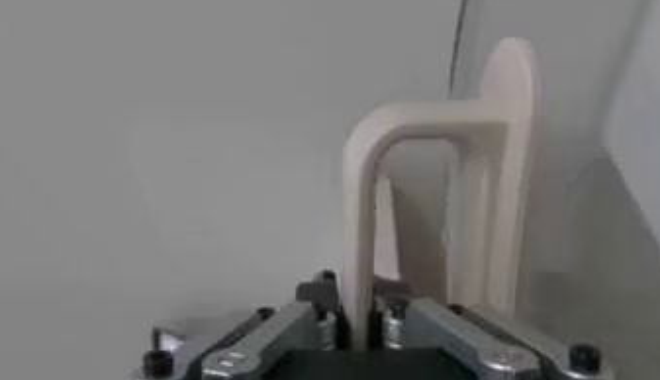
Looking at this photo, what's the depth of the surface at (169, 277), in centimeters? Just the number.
80.7

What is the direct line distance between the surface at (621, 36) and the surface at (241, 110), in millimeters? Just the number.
368

